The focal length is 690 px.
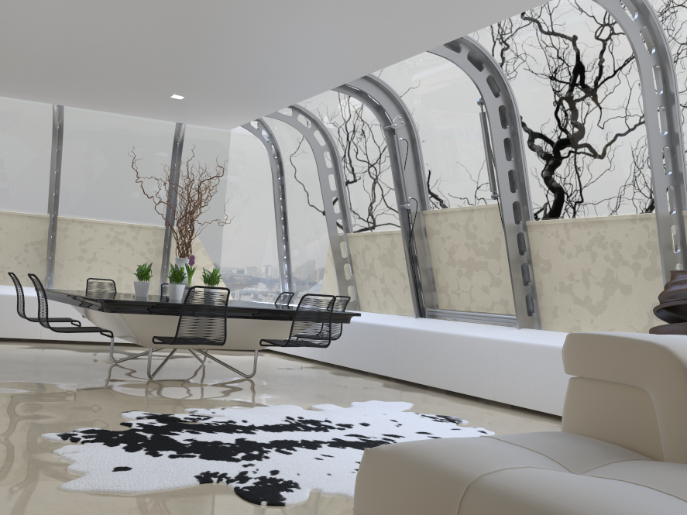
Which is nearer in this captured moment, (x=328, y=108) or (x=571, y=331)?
(x=571, y=331)

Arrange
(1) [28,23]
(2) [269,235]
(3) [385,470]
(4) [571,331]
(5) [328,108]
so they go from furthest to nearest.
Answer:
(2) [269,235] > (5) [328,108] > (4) [571,331] > (1) [28,23] > (3) [385,470]

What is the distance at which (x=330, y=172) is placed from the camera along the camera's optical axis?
892 centimetres

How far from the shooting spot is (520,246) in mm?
6547

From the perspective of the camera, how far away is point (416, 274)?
7.72 metres

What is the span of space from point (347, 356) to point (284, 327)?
1.88 metres

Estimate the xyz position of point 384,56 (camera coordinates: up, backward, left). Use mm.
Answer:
(1651, -5669, -338)

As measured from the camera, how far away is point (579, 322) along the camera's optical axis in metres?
6.13

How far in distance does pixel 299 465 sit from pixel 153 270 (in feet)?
22.9

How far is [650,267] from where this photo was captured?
544 cm

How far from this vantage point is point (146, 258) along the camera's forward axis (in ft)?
32.7

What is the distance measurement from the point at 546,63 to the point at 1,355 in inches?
249

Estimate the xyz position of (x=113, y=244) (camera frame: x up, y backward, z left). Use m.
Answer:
(0.18, -9.78, 3.25)

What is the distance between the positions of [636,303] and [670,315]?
114cm

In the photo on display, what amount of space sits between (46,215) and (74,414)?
18.3 ft

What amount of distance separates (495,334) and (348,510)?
12.4ft

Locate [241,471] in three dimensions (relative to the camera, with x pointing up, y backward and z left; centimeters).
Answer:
(-106, -340, 51)

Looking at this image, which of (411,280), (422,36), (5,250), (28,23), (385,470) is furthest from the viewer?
(5,250)

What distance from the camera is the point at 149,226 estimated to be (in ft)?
32.3

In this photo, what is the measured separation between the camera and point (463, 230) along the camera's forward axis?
7144 mm

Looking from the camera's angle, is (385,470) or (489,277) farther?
(489,277)

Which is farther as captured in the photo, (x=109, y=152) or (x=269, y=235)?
(x=269, y=235)

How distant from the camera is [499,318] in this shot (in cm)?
683
